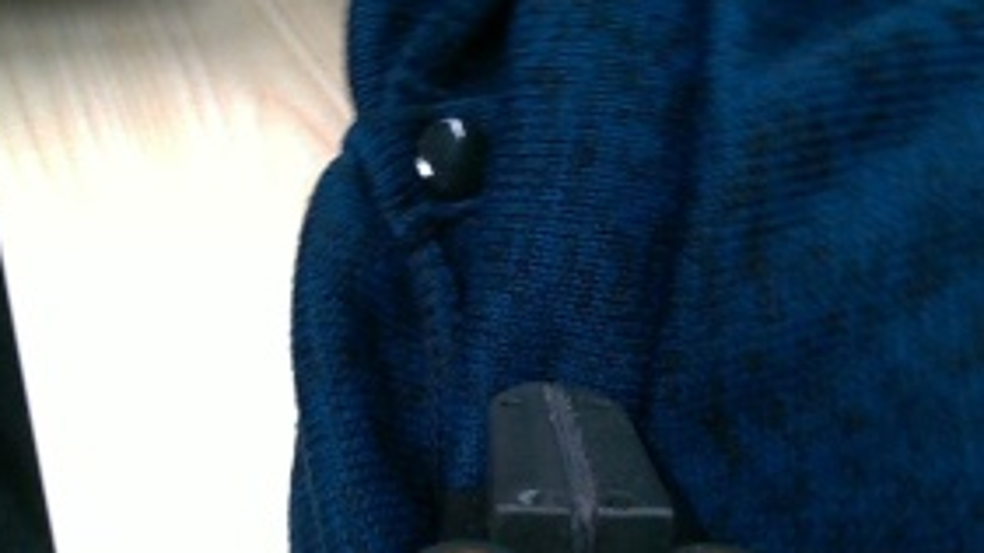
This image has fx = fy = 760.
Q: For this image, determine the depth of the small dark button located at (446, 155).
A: approx. 14.5 cm
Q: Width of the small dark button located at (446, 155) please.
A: approx. 1.3 cm
